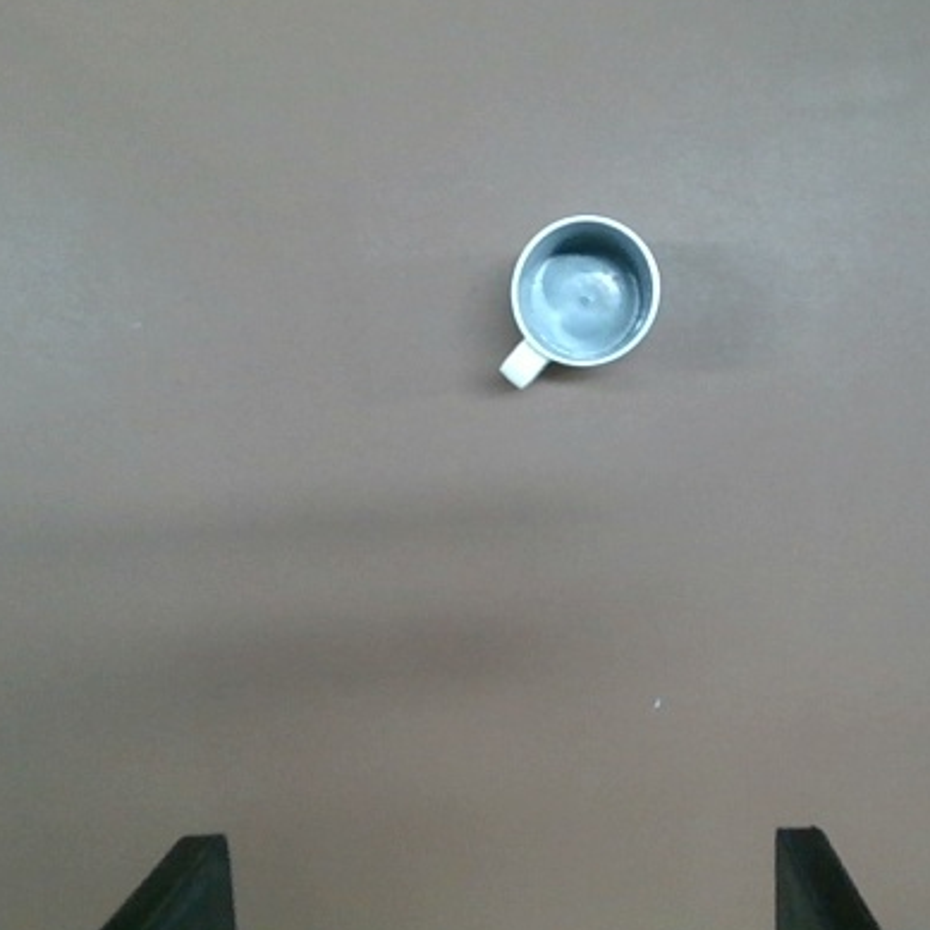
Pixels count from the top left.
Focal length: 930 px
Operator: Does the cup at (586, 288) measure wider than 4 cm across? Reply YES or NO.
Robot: YES
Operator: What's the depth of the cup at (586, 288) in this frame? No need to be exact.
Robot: approximately 0.59 m
